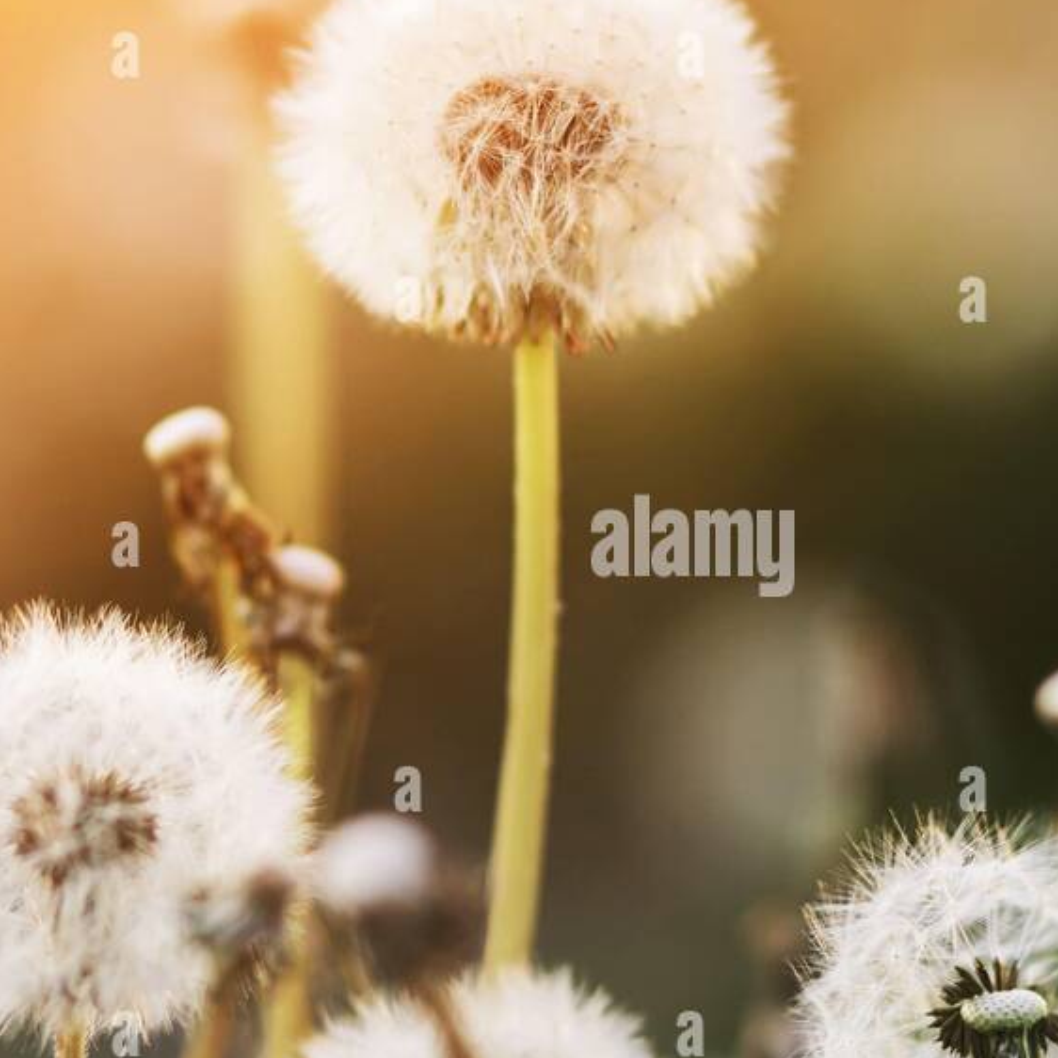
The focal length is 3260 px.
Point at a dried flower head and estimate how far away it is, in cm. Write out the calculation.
Position in the image: (531, 134)
Edge pixels: (287, 134), (782, 130)
Size in the image = √((782 − 287)² + (134 − 130)²) = 495 px
True size ≈ 4.5 cm
Depth = focal length × true size / size in the image = 3260 × 4.5 / 495 = 29.6 cm
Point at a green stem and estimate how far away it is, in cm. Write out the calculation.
Position in the image: (528, 663)
Edge pixels: (512, 962), (543, 336)
Size in the image = √((543 − 512)² + (962 − 336)²) = 627 px
True size ≈ 5.8 cm
Depth = focal length × true size / size in the image = 3260 × 5.8 / 627 = 30.2 cm
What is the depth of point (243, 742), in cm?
28.9
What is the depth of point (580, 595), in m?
0.319
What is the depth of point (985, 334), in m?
0.320
